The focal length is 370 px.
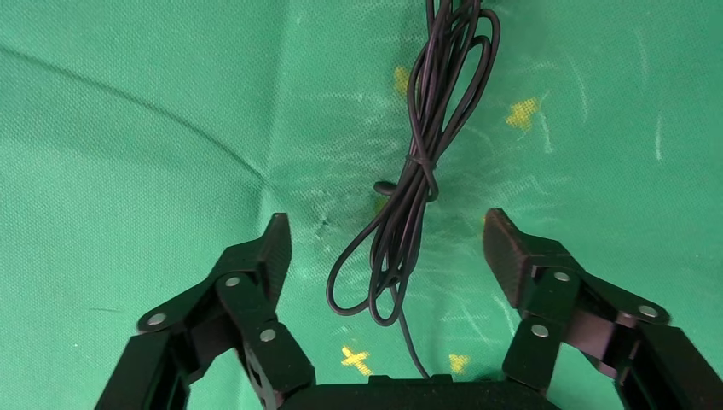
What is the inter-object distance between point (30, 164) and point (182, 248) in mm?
77

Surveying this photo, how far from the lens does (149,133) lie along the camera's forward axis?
17.0 cm

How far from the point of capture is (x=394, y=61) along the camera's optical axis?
0.167 meters

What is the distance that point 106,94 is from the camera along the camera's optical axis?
0.164 meters

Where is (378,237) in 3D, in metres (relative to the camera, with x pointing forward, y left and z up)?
(0.166, -0.006, -0.012)

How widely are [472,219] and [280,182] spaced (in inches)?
3.84

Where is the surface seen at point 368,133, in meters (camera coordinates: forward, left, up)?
(0.175, -0.002, 0.035)

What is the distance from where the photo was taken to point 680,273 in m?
0.205

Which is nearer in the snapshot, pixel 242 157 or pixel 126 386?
pixel 126 386

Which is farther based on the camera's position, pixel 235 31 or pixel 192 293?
pixel 235 31

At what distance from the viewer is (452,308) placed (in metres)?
0.204

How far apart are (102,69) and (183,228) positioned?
0.078 m

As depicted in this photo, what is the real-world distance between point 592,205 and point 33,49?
270 mm

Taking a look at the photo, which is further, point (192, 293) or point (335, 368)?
point (335, 368)

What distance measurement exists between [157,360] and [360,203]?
11.7 centimetres

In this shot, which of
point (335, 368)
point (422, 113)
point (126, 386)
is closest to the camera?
point (126, 386)

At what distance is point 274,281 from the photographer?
0.129 meters

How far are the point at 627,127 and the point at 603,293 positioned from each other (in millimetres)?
119

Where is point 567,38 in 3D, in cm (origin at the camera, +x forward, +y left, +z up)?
(16.8, -9.3, 7.8)

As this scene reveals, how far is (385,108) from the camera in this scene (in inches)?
6.78

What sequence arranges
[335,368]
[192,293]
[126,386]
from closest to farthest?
[126,386] < [192,293] < [335,368]

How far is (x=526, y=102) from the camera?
17.5cm

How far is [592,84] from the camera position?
17.4cm
